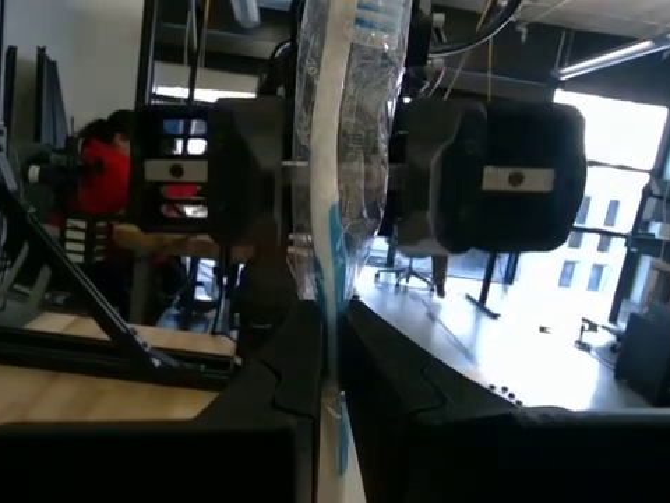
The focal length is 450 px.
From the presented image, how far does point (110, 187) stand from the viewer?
171.6 centimetres

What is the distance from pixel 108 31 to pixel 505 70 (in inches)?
137.95

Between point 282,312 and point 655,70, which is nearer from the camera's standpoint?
point 282,312

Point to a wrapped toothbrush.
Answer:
[338,127]

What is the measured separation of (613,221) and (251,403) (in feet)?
17.064

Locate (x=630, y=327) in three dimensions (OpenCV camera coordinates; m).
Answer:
(1.939, 0.502, 3.161)

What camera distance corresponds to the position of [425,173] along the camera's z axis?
16.8cm

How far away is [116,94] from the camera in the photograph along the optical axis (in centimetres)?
331.0

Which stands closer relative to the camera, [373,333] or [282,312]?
[373,333]

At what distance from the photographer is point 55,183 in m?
1.517

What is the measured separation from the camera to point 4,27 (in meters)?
0.482

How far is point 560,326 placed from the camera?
3.901 m

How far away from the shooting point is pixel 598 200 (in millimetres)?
4522

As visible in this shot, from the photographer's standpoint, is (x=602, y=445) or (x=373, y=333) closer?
(x=602, y=445)

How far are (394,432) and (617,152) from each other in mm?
5206

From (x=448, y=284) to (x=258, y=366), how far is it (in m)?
4.604

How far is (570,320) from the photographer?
3971mm

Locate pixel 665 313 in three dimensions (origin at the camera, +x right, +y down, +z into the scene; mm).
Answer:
(2057, 389, 3015)
